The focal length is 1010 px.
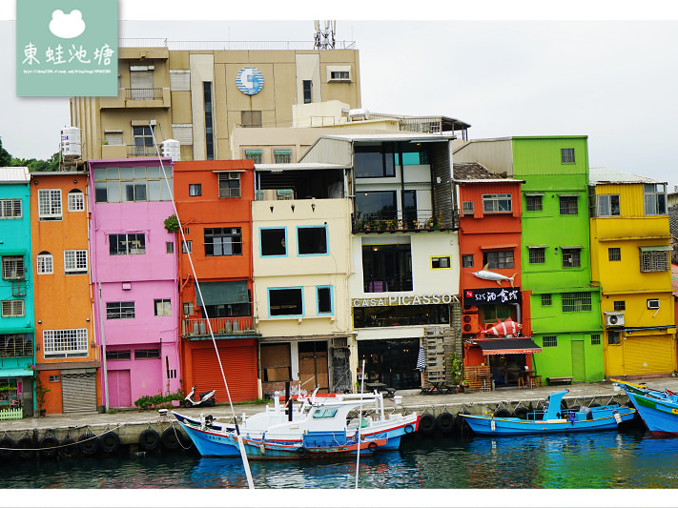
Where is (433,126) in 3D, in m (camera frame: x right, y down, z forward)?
(5.51, -7.46, 58.85)

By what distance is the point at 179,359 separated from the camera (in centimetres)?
4358

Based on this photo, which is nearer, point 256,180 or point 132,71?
point 256,180

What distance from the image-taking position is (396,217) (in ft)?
152

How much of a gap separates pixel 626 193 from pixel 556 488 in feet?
67.0

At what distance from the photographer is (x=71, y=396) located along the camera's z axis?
139 ft

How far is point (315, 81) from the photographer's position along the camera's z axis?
68.6m

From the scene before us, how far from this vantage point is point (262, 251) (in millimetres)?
44633

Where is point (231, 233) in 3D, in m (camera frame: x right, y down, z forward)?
(-4.74, -0.88, 44.43)

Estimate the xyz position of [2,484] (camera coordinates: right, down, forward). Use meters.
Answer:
(-11.29, 7.74, 33.97)

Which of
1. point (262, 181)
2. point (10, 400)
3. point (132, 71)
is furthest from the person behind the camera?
point (132, 71)

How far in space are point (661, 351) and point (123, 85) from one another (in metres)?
39.1

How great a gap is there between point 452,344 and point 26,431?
18.5 metres

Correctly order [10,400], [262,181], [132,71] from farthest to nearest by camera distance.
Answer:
1. [132,71]
2. [262,181]
3. [10,400]

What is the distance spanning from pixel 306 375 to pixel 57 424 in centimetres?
1106

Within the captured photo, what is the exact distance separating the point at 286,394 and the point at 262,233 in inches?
334

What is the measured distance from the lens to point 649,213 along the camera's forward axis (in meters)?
47.6

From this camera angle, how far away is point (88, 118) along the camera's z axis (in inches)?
2613

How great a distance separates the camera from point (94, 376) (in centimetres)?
4277

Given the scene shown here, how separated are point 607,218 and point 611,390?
8382mm

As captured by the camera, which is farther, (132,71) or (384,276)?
(132,71)

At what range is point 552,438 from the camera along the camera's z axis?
39068mm
